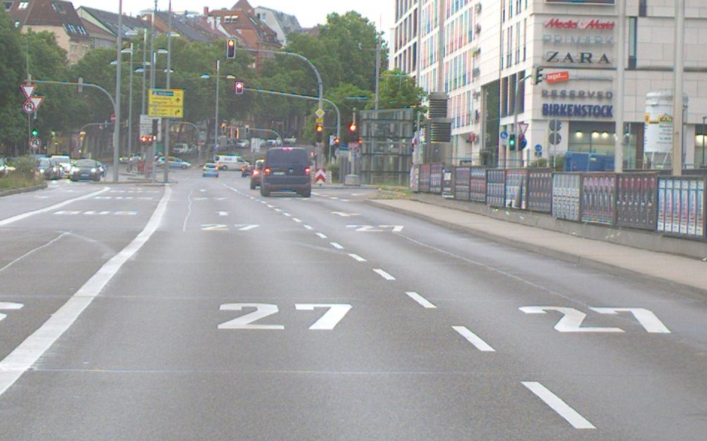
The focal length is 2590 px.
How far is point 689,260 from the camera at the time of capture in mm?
34845

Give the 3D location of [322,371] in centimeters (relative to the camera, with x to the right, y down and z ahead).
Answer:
(-22, 105, 1809)

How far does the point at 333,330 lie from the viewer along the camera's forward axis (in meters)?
22.4

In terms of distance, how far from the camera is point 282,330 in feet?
73.2

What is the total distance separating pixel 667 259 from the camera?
3552 cm

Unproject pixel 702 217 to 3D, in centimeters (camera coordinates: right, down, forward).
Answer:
(515, -4, 3828)

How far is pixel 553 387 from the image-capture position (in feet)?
56.3

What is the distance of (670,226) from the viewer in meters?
41.3

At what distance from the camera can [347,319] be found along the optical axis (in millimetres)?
24060

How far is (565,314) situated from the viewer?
2505cm

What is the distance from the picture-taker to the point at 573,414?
15.5m

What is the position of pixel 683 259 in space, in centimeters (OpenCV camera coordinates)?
(452, 53, 3552)
